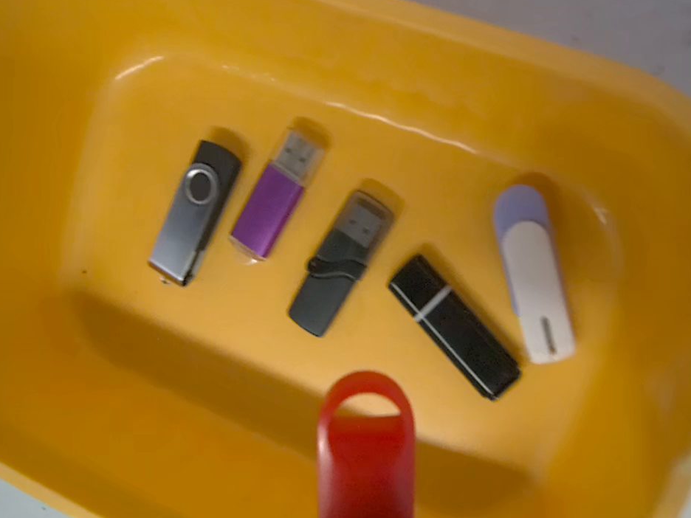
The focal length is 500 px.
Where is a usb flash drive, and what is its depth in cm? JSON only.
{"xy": [283, 180], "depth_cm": 19.3}
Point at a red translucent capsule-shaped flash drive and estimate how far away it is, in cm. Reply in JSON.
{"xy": [366, 444], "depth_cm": 8.0}
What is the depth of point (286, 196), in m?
0.193
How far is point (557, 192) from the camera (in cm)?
17.9
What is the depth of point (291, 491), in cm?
19.2
